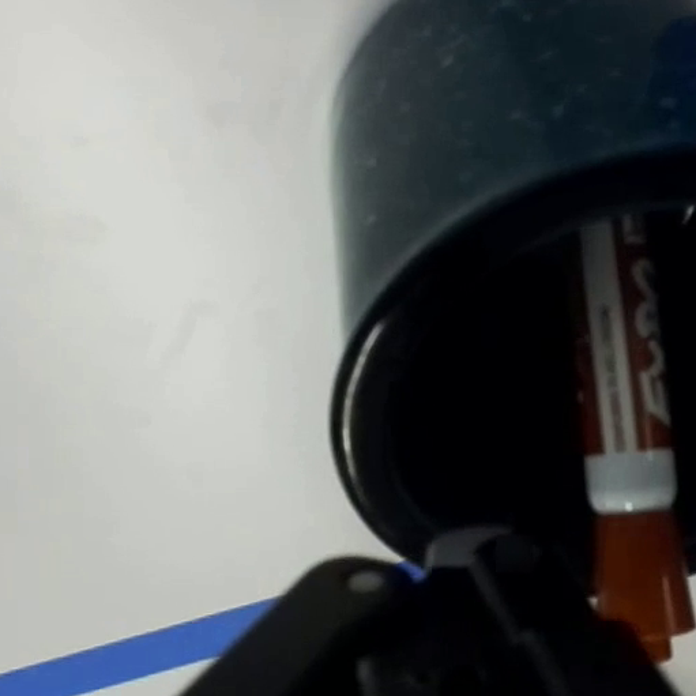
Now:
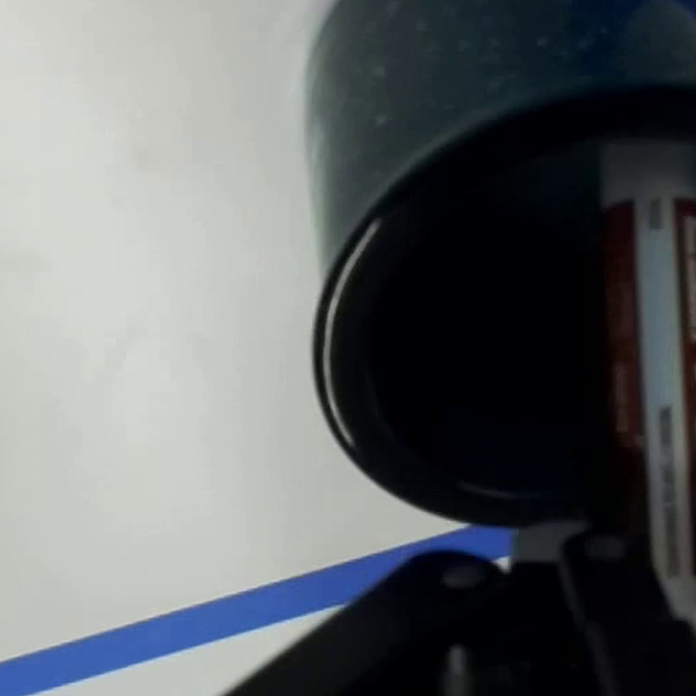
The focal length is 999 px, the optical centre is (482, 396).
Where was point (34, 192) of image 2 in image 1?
[93, 148]
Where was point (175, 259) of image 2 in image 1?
[243, 226]
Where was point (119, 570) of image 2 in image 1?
[173, 565]
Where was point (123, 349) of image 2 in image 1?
[184, 326]
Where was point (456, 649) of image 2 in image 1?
on the gripper
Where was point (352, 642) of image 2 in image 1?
on the gripper
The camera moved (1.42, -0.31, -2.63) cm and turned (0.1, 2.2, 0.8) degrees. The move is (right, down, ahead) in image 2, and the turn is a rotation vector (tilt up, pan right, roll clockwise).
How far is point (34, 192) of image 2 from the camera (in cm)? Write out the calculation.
Match in image 1: (93, 148)
Lens distortion: small
Without the rotation = (93, 148) rotated by (-0.1, -2.2, -0.8) degrees = (45, 152)
Parallax in y = 152 - 192 = -40 px
Pixels from centre = 152 - 396 = -244 px
Depth = (focal length * move down - pixels from centre * move ahead) / parallax = (999 * (-0.31) - (-244) * (-2.63)) / (-40) = (-309.69 - 641.72) / (-40) = -951.41 / (-40) = 23.8 cm
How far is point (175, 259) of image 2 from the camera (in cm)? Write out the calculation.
Match in image 1: (243, 226)
Lens distortion: small
Without the rotation = (243, 226) rotated by (-0.1, -2.2, -0.8) degrees = (200, 230)
Parallax in y = 230 - 259 = -29 px
Pixels from centre = 230 - 396 = -166 px
Depth = (focal length * move down - pixels from centre * move ahead) / parallax = (999 * (-0.31) - (-166) * (-2.63)) / (-29) = (-309.69 - 436.58) / (-29) = -746.27 / (-29) = 25.7 cm
